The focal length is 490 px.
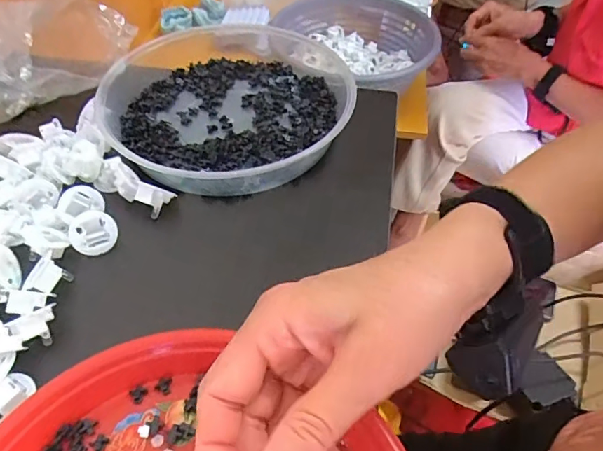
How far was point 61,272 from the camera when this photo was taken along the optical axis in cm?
35.0

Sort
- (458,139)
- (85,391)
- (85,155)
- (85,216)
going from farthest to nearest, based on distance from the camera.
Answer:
(458,139), (85,155), (85,216), (85,391)

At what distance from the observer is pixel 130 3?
1113 millimetres

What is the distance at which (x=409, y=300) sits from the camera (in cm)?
19.2

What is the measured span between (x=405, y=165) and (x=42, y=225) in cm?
76.6

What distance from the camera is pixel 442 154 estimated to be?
98.8 cm

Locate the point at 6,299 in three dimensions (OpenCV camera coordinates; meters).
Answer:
(-0.192, 0.048, 0.320)

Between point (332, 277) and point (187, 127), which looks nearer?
point (332, 277)

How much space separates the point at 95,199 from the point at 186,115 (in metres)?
0.133

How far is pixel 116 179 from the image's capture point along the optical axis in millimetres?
401

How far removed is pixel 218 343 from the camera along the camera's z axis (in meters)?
0.300

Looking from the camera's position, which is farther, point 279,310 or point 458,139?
point 458,139

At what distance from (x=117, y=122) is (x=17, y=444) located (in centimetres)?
28.1

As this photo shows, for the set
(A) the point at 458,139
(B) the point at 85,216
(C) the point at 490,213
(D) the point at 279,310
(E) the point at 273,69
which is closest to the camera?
(D) the point at 279,310

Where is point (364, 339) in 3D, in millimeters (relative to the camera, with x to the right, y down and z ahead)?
(24, 43, 186)

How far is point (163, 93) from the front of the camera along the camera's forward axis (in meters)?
0.499

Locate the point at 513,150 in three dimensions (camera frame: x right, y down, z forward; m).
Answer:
(0.441, -0.157, 1.022)

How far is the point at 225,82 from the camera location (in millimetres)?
511

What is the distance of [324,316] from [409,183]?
906 millimetres

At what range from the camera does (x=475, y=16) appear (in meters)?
0.970

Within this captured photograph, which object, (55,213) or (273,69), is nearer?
(55,213)

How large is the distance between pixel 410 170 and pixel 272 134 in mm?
623
